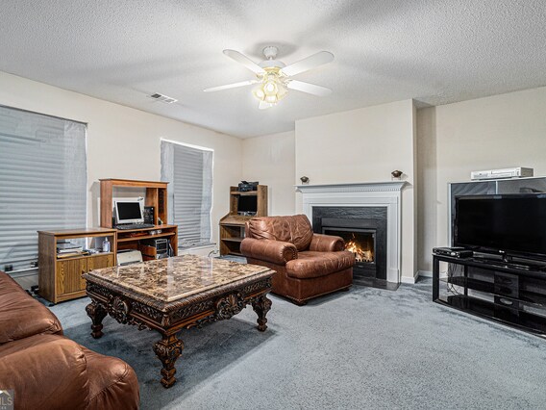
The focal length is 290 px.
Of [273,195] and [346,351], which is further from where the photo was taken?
[273,195]

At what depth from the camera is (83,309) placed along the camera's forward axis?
290 centimetres

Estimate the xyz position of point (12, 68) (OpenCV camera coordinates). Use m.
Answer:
(-2.83, -1.47, 3.00)

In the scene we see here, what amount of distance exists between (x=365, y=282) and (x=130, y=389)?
3.58m

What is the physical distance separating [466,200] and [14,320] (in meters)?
4.16

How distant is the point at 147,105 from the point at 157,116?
49 cm

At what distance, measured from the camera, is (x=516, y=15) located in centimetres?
226

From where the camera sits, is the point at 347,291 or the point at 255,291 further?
the point at 347,291

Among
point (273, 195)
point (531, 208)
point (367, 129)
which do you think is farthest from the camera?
point (273, 195)

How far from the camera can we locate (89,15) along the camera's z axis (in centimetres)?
217

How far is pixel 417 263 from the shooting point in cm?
447

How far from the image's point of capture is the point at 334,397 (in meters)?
1.67

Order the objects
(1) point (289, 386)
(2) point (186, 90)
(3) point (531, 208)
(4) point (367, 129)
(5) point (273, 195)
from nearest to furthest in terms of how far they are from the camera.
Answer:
(1) point (289, 386) → (3) point (531, 208) → (2) point (186, 90) → (4) point (367, 129) → (5) point (273, 195)

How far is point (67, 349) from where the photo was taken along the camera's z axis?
0.84 m

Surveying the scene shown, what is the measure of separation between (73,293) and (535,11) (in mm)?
4905

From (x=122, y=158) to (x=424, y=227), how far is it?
4.68m

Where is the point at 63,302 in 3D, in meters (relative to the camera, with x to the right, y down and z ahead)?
(-2.29, 1.07, 3.06)

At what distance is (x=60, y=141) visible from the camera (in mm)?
3589

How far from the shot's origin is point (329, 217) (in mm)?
4673

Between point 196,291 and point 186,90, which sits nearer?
point 196,291

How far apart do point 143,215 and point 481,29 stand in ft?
14.6

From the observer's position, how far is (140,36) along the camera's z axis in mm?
2444

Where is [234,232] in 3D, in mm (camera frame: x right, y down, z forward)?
(-833, 581, 6090)
